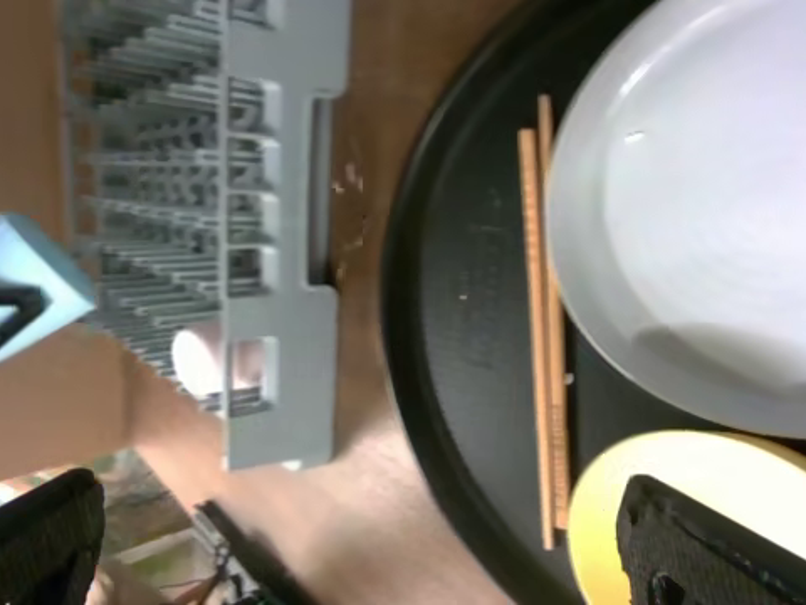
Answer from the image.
the white plate at column 726, row 185 left-right relation to gripper ... Right.
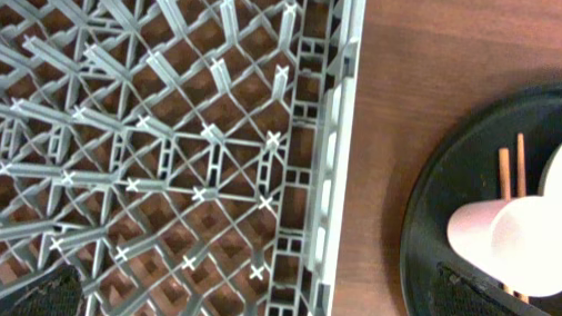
the pink cup at column 515, row 237 left-right relation to gripper ... Right.
